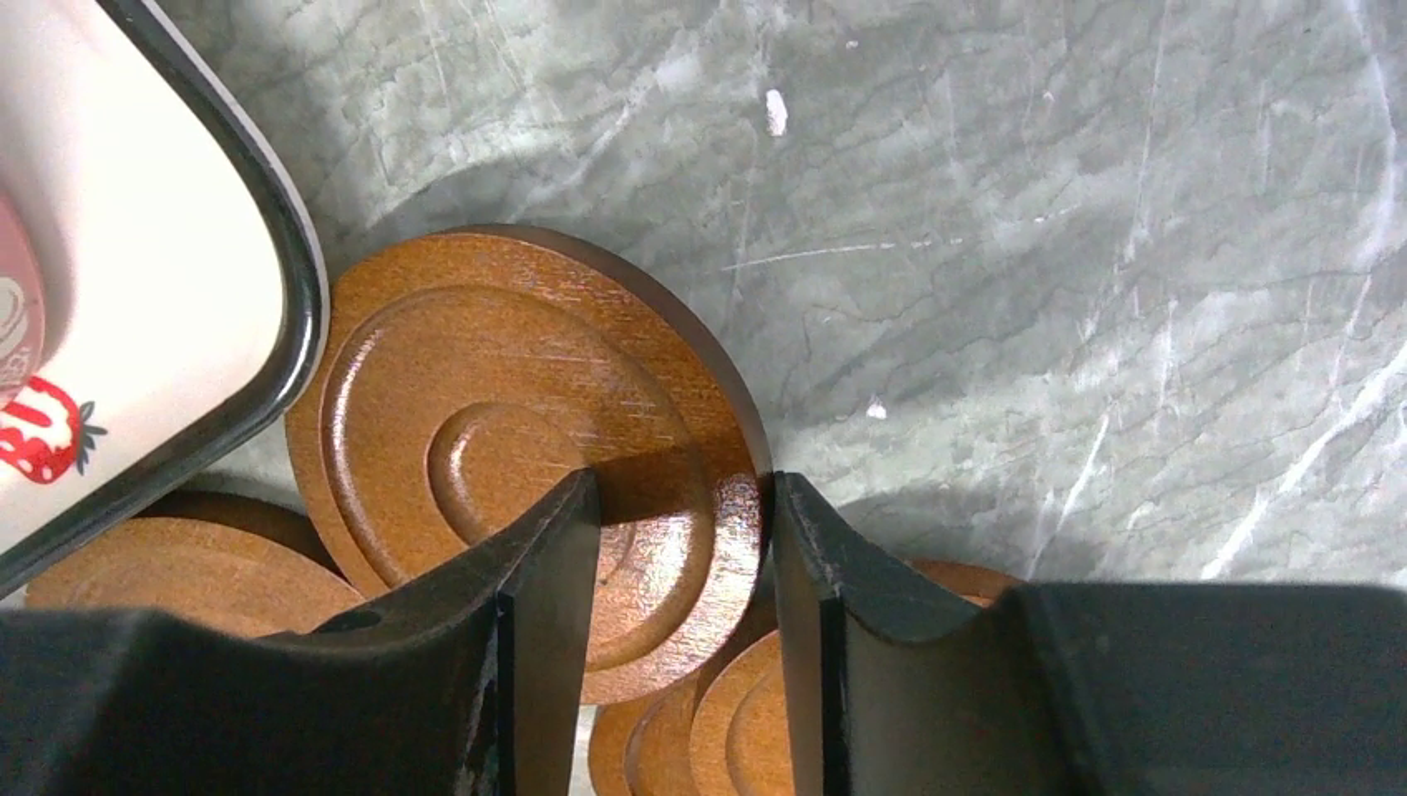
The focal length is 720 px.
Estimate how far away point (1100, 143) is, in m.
0.135
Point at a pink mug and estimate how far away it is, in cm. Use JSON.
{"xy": [22, 291], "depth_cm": 14.3}
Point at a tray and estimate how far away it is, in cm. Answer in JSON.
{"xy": [143, 178], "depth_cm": 14.0}
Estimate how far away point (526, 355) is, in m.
0.149
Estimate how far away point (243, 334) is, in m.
0.150
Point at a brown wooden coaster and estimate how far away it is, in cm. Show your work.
Pixel: (520, 368)
Endpoints: (329, 345), (759, 556)
Apparent size = sqrt((759 - 329)**2 + (556 - 345)**2) = 479 px
Real size ~ 10.3 cm
Depth = focal length * real size / apparent size = 720 * 10.3 / 479 = 15.5 cm
